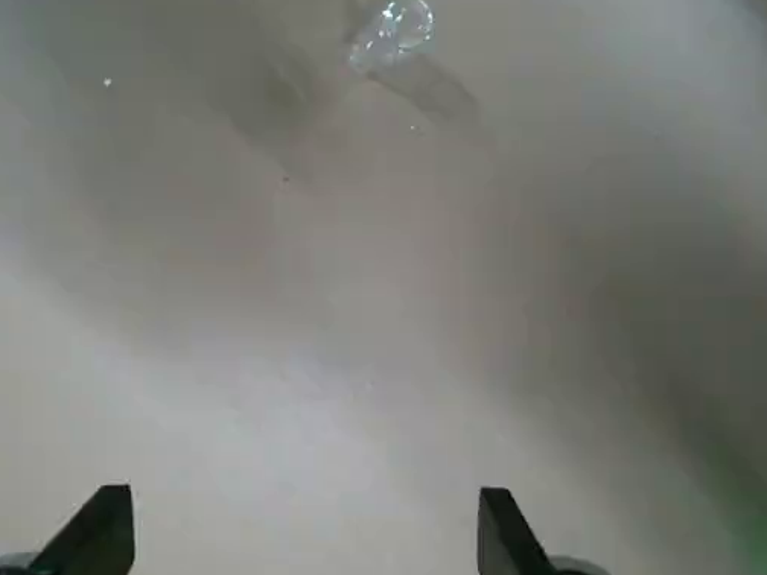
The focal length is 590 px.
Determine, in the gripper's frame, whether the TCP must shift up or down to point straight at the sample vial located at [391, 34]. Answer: up
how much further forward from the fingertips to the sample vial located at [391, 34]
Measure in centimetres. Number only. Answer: 21.5
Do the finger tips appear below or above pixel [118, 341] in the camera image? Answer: below
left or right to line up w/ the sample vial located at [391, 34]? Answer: right
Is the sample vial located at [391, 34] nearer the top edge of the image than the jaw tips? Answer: yes
